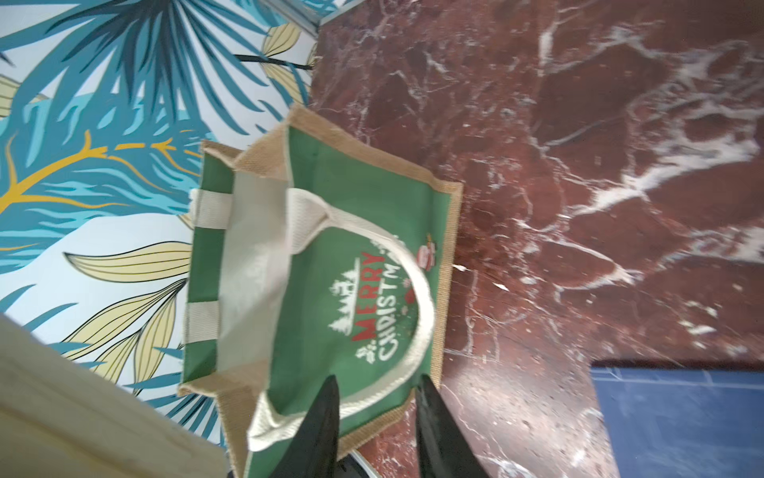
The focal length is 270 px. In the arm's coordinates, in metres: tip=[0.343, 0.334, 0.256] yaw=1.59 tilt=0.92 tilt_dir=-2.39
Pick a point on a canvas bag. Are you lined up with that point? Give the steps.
Canvas bag: at (314, 213)
Spot straight below the gripper: (534, 323)
Offset right in the image ≈ -0.076 m
Offset up in the image ≈ 0.076 m
Image right, in the arm's axes = (cos(yaw), sin(yaw)) = (cos(1.59), sin(1.59)) = (-0.019, 1.000)
Image up, in the arm's axes = (-sin(yaw), cos(yaw)) = (-1.000, -0.019)
Move = offset right * image right + offset up * image up = -0.076 * (-0.019, 1.000) + 0.076 * (-1.000, -0.019) = (-0.075, -0.077) m
New position = tip + move = (0.343, 0.334) + (-0.075, -0.077) = (0.268, 0.257) m
Length of the move = sqrt((-0.075)^2 + (-0.077)^2) = 0.107 m
Lined up (within 0.02 m)? 0.107 >= 0.02, so no
